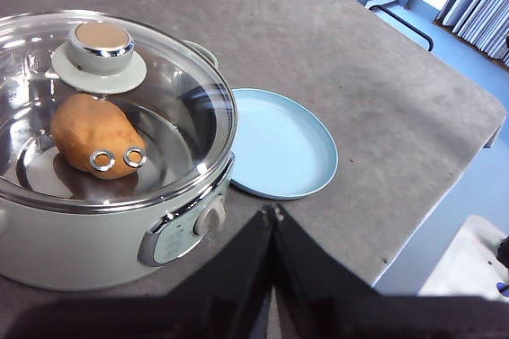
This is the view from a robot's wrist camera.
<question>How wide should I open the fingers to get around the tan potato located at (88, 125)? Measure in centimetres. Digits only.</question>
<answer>7.7</answer>
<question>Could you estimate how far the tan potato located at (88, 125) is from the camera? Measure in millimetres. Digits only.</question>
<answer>364</answer>
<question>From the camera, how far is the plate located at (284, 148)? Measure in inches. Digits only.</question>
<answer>22.6</answer>
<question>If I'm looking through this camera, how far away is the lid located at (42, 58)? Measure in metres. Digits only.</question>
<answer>0.397</answer>
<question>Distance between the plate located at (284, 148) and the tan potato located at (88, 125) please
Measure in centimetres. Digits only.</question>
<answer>27.8</answer>
